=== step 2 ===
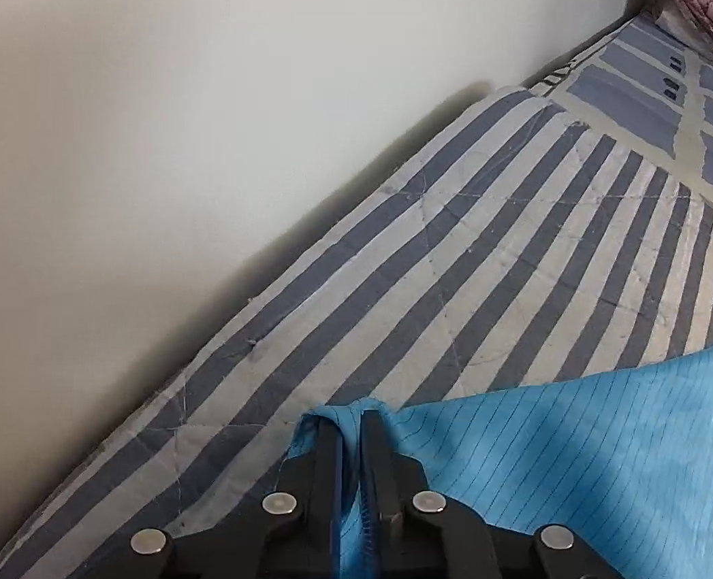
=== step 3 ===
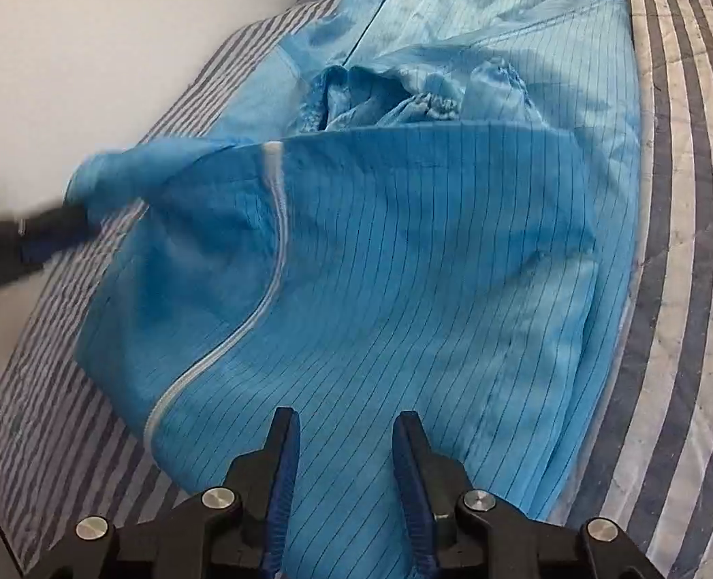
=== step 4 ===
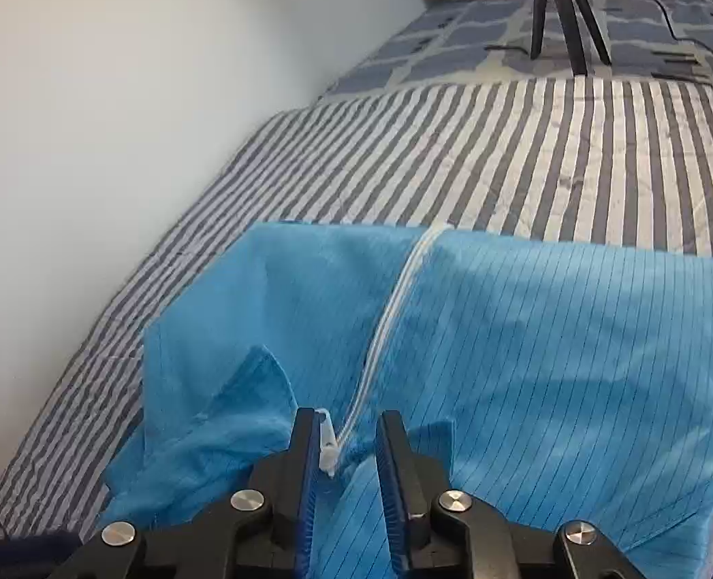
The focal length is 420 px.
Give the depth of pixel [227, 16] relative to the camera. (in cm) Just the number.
51
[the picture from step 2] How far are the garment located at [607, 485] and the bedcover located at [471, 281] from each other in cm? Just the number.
10
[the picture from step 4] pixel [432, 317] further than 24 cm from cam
No.
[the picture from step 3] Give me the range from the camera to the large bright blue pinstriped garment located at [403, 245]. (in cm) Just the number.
16
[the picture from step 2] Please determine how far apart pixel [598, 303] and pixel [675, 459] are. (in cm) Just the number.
8
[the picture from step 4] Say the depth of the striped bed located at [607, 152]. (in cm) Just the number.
27
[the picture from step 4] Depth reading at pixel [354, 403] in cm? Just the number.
18
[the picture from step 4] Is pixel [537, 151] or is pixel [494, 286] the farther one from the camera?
pixel [537, 151]
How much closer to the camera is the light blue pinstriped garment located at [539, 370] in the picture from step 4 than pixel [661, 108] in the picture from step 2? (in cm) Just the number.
16
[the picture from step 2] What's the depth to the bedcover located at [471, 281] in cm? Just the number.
18
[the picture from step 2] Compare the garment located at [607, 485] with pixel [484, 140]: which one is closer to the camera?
garment located at [607, 485]
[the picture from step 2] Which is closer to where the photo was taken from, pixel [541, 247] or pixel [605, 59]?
pixel [541, 247]
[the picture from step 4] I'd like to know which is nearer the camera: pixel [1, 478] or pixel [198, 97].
pixel [1, 478]
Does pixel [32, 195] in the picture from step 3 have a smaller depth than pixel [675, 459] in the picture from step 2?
No.
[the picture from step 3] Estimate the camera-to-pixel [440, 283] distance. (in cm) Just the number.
15
